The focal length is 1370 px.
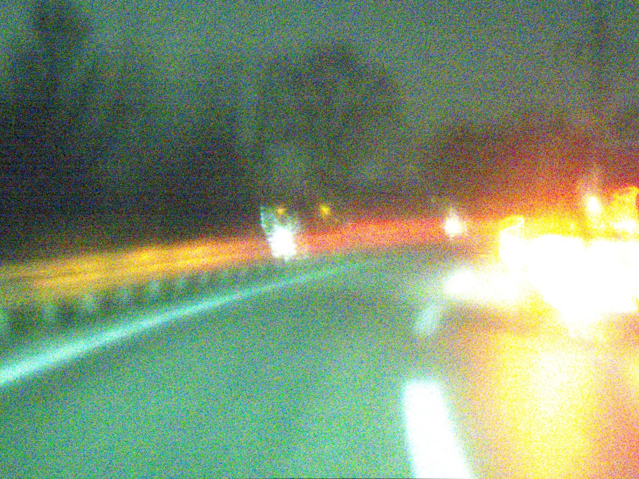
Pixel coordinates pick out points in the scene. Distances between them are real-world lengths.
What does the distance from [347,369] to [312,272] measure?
1934 cm

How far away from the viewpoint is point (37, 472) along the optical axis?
8.13 meters

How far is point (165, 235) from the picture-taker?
41401 millimetres

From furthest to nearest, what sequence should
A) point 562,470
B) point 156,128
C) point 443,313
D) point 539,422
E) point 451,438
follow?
point 156,128 → point 443,313 → point 539,422 → point 451,438 → point 562,470

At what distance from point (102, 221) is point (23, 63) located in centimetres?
938

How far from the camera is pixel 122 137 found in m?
40.2

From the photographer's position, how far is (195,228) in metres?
43.6

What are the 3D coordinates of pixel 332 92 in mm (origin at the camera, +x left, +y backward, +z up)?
(-563, -62143, 6615)

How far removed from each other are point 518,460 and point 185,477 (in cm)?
221

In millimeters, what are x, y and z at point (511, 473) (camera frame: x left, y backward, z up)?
(-1172, -8329, -1418)

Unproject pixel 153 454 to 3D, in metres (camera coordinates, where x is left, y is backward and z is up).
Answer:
(1.07, -8.83, -1.37)

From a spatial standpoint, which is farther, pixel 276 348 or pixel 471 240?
pixel 471 240

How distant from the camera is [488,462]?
8.69 metres

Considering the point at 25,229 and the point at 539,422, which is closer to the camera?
the point at 539,422

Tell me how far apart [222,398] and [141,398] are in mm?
686

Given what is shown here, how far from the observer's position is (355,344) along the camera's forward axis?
16.6 metres

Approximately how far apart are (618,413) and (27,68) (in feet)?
110

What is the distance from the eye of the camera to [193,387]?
12192 millimetres

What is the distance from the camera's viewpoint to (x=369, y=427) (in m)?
10.1

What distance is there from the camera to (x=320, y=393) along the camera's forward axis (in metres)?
11.8

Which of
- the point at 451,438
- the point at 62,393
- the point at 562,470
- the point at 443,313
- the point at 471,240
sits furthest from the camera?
the point at 471,240

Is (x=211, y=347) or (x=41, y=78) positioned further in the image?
(x=41, y=78)

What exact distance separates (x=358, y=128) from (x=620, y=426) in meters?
53.8
